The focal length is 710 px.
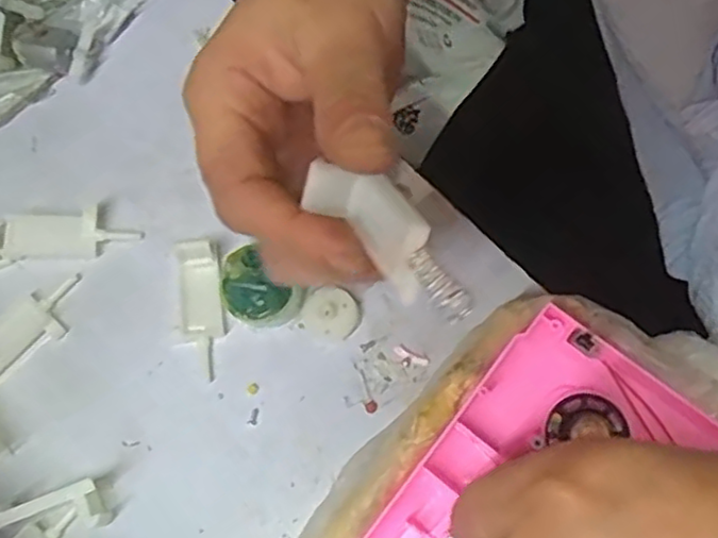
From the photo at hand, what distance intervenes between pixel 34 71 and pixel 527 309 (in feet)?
0.851

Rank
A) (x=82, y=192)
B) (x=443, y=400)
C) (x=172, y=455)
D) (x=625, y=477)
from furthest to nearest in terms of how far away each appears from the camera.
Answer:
(x=82, y=192), (x=172, y=455), (x=443, y=400), (x=625, y=477)

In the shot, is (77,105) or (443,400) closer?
(443,400)

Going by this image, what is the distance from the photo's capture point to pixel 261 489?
0.935 feet

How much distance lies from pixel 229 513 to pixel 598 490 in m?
0.166

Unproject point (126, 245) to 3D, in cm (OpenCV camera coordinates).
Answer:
(-10.3, -1.1, 32.1)

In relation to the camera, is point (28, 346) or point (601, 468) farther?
point (28, 346)

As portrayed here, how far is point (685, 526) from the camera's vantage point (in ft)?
0.520

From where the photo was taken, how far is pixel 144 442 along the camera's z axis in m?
0.295

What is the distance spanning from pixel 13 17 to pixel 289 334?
20.0 centimetres

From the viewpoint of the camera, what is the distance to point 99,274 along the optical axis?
1.047 feet

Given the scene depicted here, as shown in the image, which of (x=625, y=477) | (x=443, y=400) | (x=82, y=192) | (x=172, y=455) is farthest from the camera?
(x=82, y=192)

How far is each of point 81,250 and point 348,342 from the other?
0.126m

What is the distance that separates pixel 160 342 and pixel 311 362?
6.6 centimetres

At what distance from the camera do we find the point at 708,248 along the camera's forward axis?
27.4cm

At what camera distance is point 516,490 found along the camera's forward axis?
0.180 m

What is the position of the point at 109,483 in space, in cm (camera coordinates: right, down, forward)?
(-10.0, 8.6, 29.1)

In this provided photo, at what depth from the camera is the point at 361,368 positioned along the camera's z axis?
0.296 metres

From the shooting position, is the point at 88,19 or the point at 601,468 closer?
the point at 601,468

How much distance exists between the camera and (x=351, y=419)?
289 millimetres

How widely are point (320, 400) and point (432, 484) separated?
0.063 m

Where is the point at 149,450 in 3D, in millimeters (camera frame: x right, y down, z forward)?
(-85, 74, 294)

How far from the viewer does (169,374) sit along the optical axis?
0.993ft
